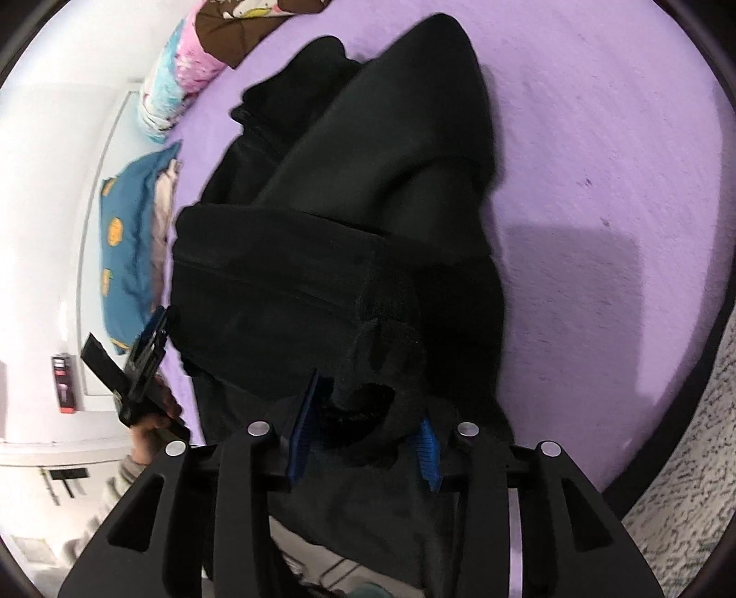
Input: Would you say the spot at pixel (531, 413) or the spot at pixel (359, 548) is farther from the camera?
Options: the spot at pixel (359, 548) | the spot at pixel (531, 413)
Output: the spot at pixel (359, 548)
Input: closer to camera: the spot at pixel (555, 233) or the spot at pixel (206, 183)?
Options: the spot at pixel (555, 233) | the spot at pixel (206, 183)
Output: the spot at pixel (555, 233)
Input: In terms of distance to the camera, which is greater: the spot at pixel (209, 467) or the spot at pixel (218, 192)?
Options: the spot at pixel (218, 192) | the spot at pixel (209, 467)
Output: the spot at pixel (218, 192)
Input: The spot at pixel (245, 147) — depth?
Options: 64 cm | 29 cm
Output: 29 cm
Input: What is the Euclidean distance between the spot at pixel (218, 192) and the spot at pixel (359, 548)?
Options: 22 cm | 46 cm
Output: 46 cm
